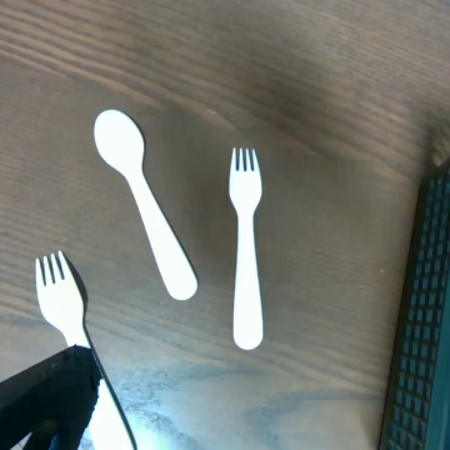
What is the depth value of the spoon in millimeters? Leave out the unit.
312
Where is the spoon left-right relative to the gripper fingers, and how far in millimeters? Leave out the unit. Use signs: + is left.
107
